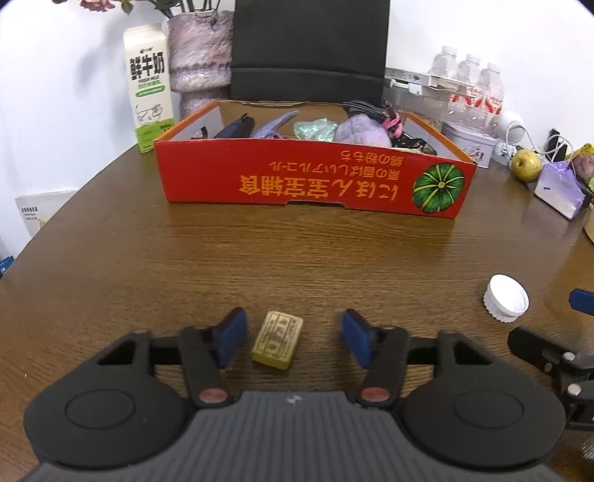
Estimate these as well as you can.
Report the depth value at the red cardboard box at [316, 185]. Report lengths in cm.
Roughly 25.9 cm.
Estimate the real-world distance between point [385, 156] and the cap at [506, 297]. Report lengths in cm.
About 16.1 cm.
Estimate the real-world distance between the red cardboard box at [316, 185] and the milk carton at [149, 87]. Report lengths in cm.
It comes to 34.6 cm.
Which has the larger depth value, the cap at [506, 297] or point [498, 91]?
That's point [498, 91].
what is distance of the small yellow block at [277, 340] to the camera
Report lengths in cm.
It's roughly 14.7 cm from the lens.
What is the distance between the camera and point [444, 273]? Report lengths in cm.
21.0 cm or so.
